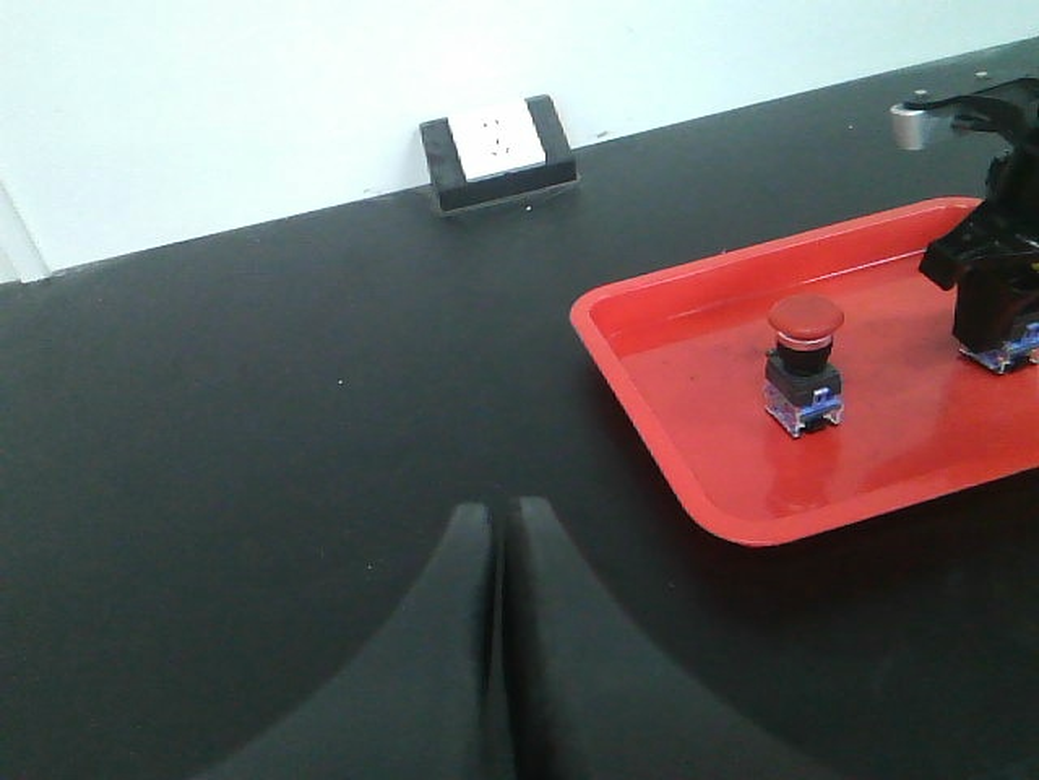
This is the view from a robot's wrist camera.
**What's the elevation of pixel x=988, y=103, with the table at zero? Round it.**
Roughly 16 cm.

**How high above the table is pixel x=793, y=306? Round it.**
Roughly 8 cm.

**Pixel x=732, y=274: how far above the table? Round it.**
Roughly 2 cm.

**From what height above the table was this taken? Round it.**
Roughly 33 cm.

